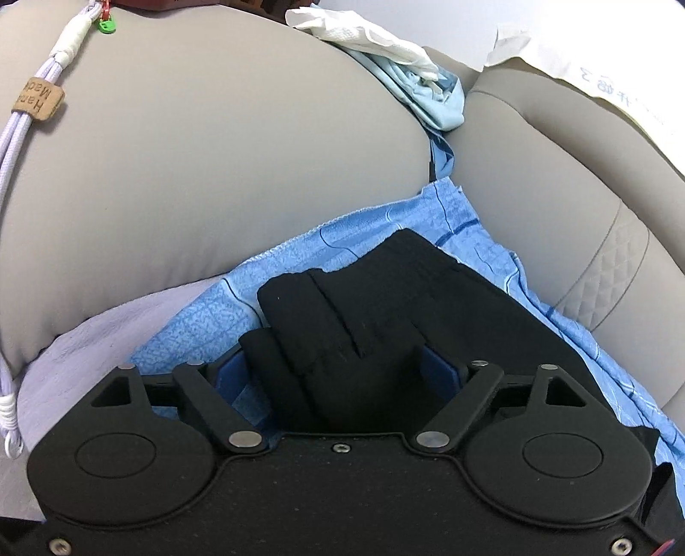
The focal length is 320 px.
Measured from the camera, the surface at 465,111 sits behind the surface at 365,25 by 134 mm.
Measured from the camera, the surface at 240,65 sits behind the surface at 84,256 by 82 mm.
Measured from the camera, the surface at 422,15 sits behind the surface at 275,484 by 668 mm.
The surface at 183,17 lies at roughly 167 mm from the camera.
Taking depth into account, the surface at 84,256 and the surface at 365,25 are 450 mm apart.
